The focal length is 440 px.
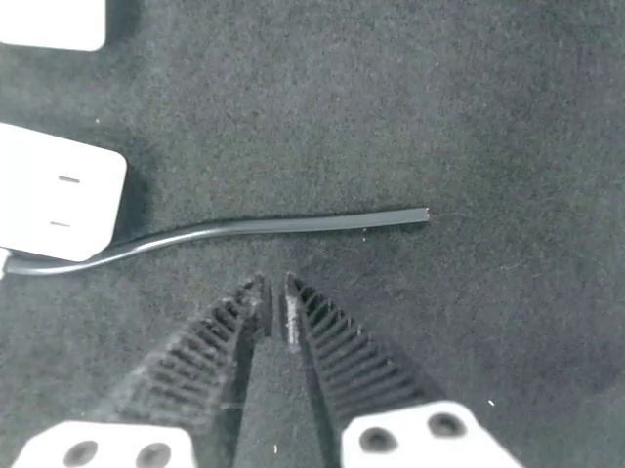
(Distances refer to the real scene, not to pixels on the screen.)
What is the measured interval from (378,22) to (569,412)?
0.152m

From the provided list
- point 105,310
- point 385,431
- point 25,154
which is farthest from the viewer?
point 105,310

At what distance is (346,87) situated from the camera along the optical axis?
0.447 feet

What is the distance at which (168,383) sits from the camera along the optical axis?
0.087 meters

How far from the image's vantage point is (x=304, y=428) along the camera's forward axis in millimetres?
149

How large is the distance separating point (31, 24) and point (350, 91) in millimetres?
89

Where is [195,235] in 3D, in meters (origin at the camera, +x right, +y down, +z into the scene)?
(-0.033, 0.002, 0.134)

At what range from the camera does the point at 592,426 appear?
0.164 metres

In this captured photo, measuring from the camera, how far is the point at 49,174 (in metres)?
0.112

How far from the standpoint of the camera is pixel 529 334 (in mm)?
156

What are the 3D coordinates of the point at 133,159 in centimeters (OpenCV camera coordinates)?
(-5.1, -2.0, 13.1)

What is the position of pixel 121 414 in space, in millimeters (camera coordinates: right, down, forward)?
(-33, 34, 80)

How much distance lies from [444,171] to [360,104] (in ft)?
0.114

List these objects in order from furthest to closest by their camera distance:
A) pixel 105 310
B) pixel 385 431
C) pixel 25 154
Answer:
pixel 105 310 > pixel 25 154 > pixel 385 431

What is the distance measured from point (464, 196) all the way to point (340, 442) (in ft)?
0.315

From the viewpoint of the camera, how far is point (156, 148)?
0.430 feet

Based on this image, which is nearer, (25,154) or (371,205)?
(25,154)

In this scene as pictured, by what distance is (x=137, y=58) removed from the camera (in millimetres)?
127

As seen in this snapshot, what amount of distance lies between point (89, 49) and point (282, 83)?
54 millimetres

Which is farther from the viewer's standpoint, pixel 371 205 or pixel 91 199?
pixel 371 205

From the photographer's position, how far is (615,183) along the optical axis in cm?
15.3

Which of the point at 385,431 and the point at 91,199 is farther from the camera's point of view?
the point at 91,199
